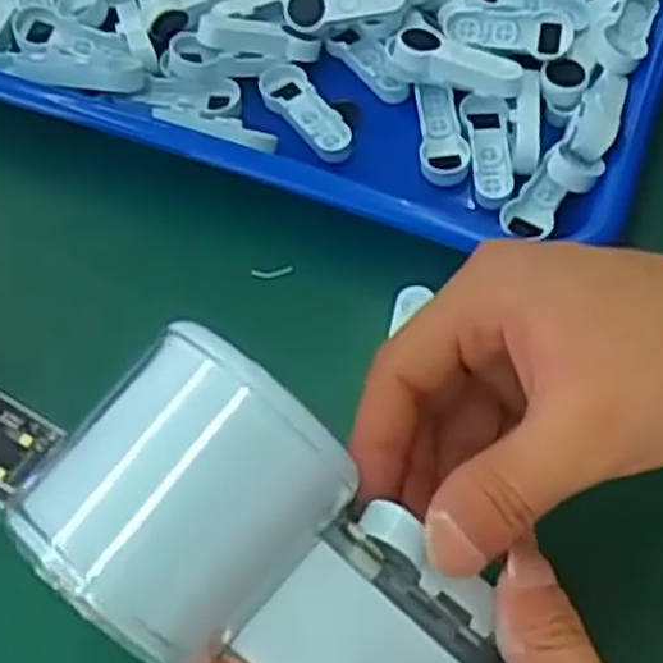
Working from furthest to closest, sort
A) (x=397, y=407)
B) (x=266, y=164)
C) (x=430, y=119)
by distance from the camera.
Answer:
(x=430, y=119), (x=266, y=164), (x=397, y=407)

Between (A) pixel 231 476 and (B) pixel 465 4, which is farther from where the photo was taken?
(B) pixel 465 4

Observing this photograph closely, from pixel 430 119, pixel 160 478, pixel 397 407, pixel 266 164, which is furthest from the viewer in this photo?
pixel 430 119

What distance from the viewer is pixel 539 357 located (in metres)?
0.233

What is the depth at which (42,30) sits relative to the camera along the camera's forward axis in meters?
0.400

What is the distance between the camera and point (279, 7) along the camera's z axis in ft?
1.315

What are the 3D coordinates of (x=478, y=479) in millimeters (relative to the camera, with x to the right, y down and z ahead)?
(35, 35, 236)

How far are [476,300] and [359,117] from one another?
171mm

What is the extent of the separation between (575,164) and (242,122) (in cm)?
12.8

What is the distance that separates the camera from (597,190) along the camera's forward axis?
13.50 inches

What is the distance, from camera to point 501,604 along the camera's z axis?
23.9 cm

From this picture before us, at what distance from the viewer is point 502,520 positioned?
23.4 cm

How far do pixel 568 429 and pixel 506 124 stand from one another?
0.604ft

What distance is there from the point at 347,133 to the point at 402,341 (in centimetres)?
15.6

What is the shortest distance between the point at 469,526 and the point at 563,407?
3.6 cm

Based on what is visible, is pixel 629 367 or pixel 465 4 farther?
pixel 465 4

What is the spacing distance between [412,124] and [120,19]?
12.6cm

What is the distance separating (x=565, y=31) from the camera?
0.381 m

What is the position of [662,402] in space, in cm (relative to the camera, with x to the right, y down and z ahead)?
(7.6, 1.6, 22.4)

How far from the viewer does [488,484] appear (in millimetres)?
234

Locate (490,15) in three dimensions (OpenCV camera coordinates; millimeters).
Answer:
(63, -124, 381)

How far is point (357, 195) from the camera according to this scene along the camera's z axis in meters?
0.347
